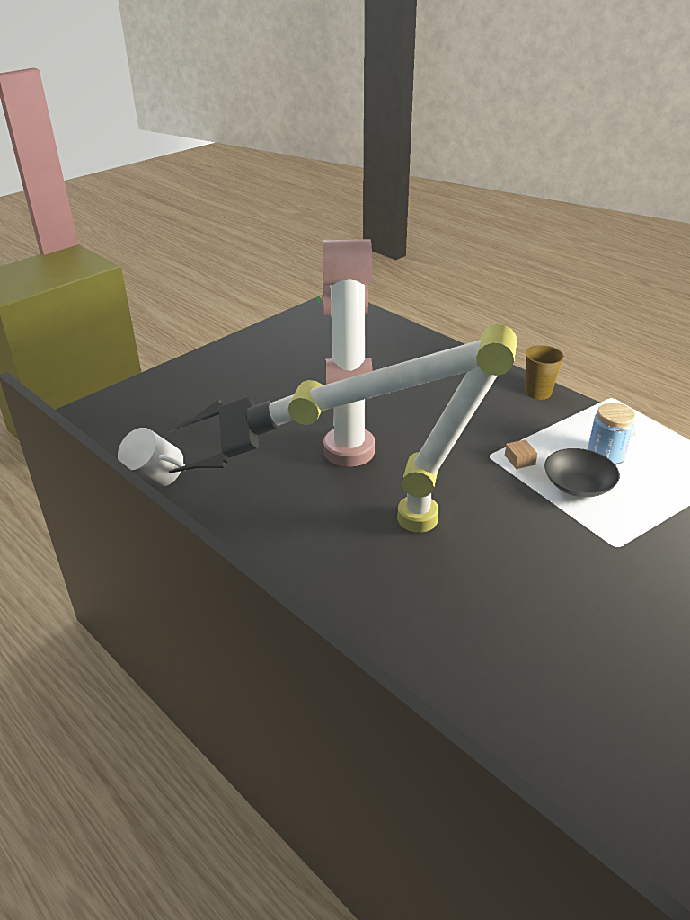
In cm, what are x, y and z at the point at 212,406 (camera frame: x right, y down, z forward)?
(-25.9, -10.5, 151.7)

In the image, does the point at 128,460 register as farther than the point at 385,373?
Yes

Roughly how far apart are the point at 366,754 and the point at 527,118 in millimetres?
4414

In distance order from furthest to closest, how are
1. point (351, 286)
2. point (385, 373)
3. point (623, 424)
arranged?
point (623, 424) → point (351, 286) → point (385, 373)

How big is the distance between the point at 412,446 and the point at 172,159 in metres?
4.647

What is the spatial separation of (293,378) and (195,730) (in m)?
0.856

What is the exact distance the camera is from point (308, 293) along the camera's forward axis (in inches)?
149.27

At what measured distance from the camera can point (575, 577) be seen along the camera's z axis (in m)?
1.360

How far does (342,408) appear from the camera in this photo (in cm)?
155.1

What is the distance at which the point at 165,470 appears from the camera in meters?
1.519

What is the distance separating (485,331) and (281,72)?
4799 millimetres

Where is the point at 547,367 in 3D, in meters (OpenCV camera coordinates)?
(0.457, -0.208, 1.749)

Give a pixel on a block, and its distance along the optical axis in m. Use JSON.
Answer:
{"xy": [520, 454], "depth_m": 1.595}

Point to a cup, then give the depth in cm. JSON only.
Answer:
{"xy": [542, 370], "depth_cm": 175.6}

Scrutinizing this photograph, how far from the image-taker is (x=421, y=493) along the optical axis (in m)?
1.399

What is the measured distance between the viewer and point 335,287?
1452mm

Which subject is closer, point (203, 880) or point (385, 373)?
point (385, 373)

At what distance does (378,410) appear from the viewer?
5.852 ft

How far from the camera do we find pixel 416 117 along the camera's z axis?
499.5 centimetres
